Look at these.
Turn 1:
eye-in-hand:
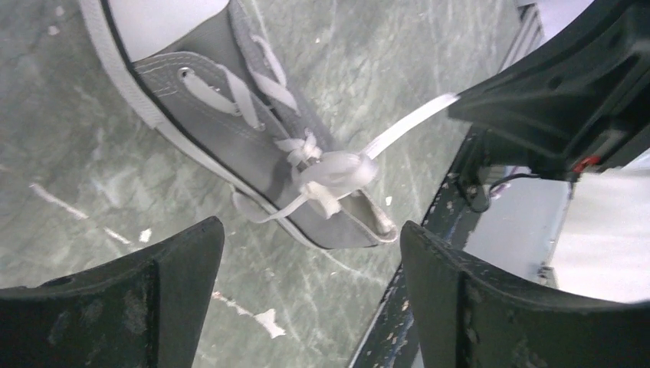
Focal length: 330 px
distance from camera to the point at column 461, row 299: 3.2 in
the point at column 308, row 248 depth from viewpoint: 11.7 in
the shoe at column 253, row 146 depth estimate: 8.2 in
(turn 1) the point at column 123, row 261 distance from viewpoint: 3.6 in
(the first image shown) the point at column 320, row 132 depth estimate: 8.7 in
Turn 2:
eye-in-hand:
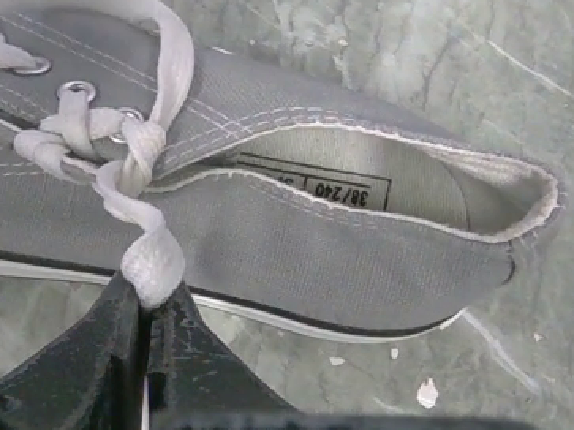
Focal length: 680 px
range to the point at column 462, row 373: 8.5 in
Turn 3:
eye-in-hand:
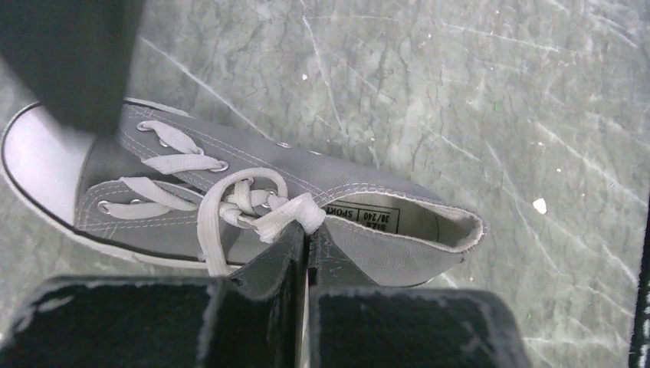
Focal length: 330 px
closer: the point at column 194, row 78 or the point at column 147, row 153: The point at column 147, row 153
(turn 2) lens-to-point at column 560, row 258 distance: 8.9 in
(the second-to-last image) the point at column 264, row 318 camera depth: 7.1 in
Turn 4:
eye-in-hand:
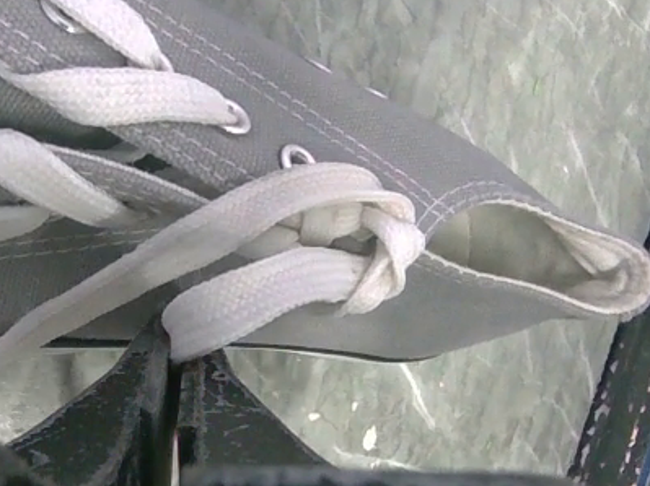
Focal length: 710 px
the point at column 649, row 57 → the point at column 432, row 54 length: 5.8 in
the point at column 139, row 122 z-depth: 4.3 in
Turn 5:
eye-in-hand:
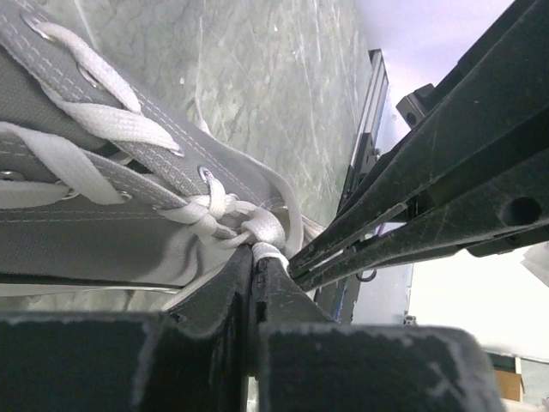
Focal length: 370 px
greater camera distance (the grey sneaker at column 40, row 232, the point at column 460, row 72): The point at column 460, row 72
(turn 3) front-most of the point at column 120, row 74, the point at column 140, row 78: The point at column 120, row 74
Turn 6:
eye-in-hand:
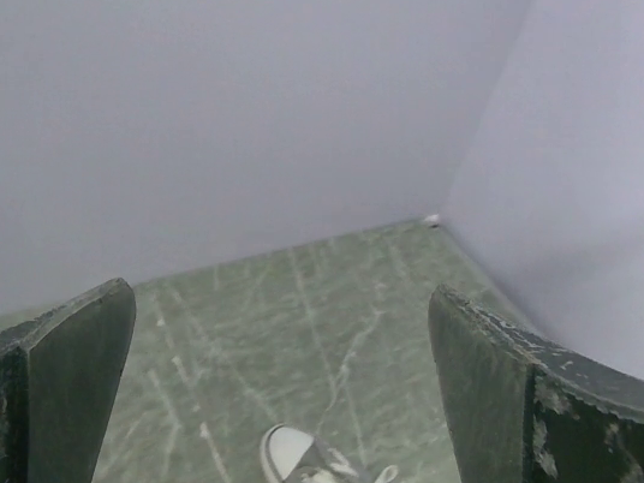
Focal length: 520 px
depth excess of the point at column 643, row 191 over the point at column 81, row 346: 26.9 in
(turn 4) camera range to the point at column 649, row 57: 13.4 in
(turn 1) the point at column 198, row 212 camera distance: 9.0 in
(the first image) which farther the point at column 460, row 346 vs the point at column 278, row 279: The point at column 278, row 279
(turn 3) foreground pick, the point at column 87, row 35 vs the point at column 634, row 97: The point at column 87, row 35
